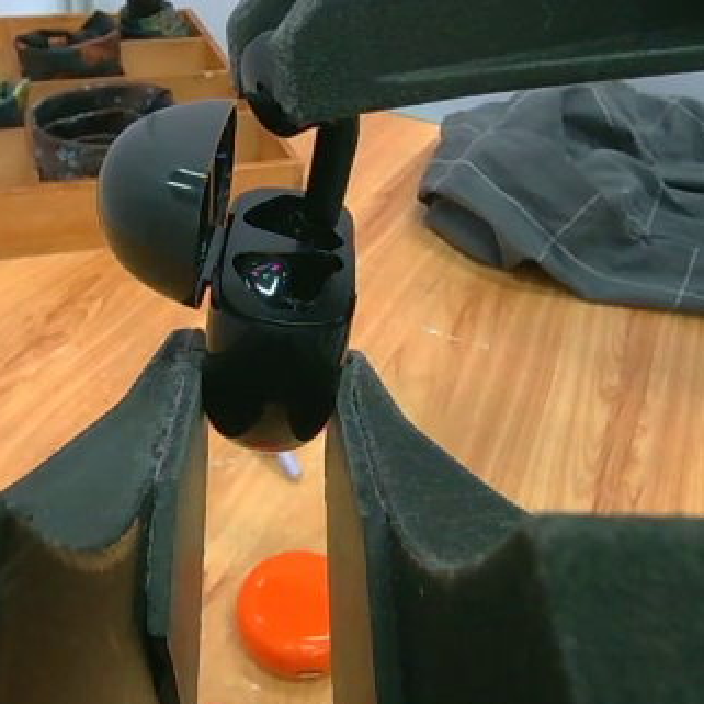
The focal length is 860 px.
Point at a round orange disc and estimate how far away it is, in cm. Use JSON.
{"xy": [284, 606], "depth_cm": 31.9}
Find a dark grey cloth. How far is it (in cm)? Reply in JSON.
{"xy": [648, 200], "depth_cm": 56.8}
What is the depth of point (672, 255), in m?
0.54
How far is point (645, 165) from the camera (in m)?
0.61
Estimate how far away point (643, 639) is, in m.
0.03
